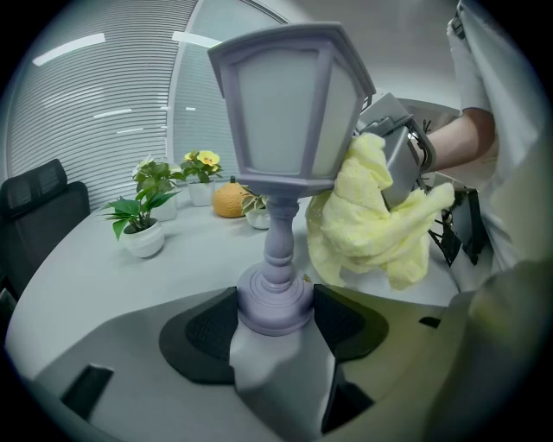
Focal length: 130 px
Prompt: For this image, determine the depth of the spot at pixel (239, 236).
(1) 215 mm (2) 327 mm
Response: 1

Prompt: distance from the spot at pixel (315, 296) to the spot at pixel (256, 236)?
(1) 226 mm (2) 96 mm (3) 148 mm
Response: 3

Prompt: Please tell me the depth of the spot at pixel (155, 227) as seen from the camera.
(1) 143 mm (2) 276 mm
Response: 1

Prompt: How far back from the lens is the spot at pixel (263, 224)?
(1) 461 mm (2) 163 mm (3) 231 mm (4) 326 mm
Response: 3

